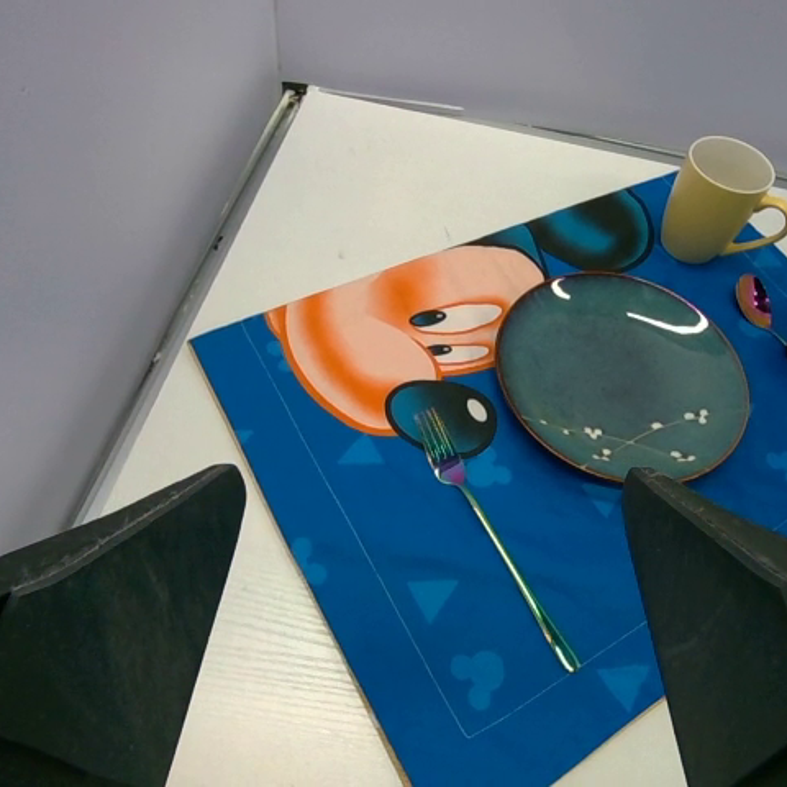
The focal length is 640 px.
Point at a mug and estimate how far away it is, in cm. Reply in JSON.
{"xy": [727, 200], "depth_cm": 56.7}
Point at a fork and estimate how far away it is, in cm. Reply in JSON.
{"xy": [497, 540], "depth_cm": 45.9}
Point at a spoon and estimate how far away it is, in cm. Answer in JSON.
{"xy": [756, 297], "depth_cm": 61.0}
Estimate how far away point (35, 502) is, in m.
0.44
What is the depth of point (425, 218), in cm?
63.3
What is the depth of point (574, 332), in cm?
56.2
